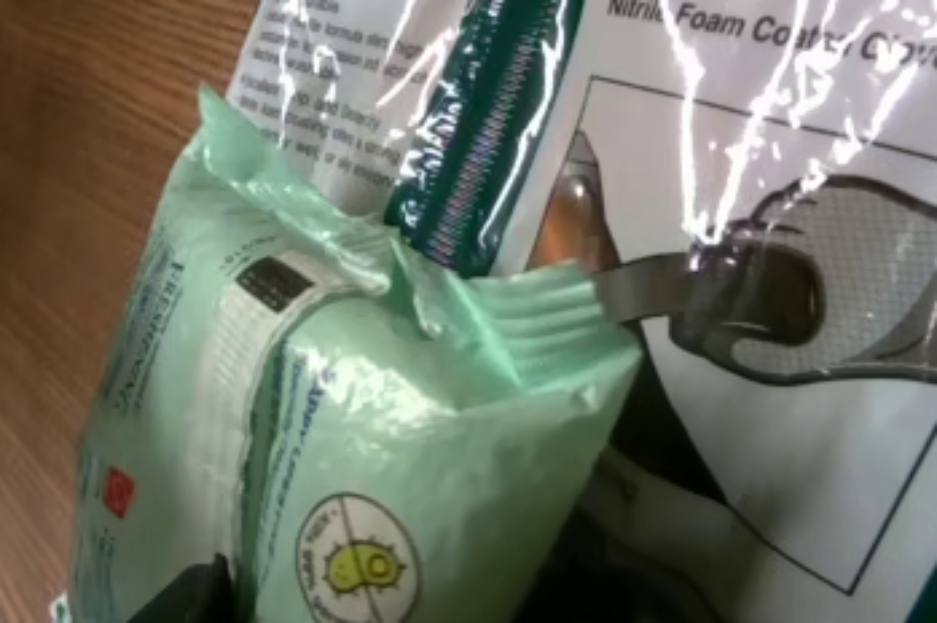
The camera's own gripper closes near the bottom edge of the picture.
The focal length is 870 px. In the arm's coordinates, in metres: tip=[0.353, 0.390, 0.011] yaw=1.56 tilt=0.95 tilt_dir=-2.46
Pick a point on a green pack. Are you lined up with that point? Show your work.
Green pack: at (358, 409)
Spot straight below the gripper: (416, 608)
Gap right in the picture ≈ 0.010 m, after correcting for the viewing angle (in raw pixels, the point is left of the landing spot)
Gap up in the picture ≈ 0.019 m
Picture right, in the arm's axes = (cos(yaw), sin(yaw)) = (cos(1.56), sin(1.56)) = (0.011, 1.000)
Picture up, in the arm's axes = (-sin(yaw), cos(yaw)) = (-1.000, 0.011)
Move = gap right · picture right + gap up · picture up = 0.010 · (0.011, 1.000) + 0.019 · (-1.000, 0.011) = (-0.019, 0.010) m
Goal = tip + move = (0.353, 0.390) + (-0.019, 0.010) = (0.334, 0.400) m
Distance to move = √((-0.019)² + 0.010²) = 0.021 m
Lined up (within 0.02 m)? 0.021 ≥ 0.02, so no
